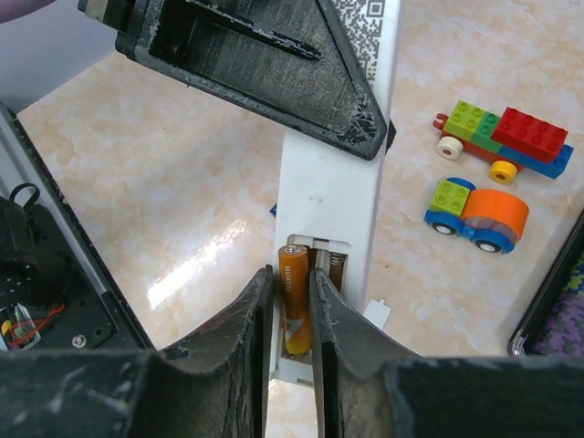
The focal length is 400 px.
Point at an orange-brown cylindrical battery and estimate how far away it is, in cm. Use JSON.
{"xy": [294, 263], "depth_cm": 13.8}
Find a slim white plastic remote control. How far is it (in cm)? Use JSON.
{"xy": [328, 192], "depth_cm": 13.7}
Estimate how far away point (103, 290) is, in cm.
44.8
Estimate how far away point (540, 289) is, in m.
0.39
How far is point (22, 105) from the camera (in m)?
0.58
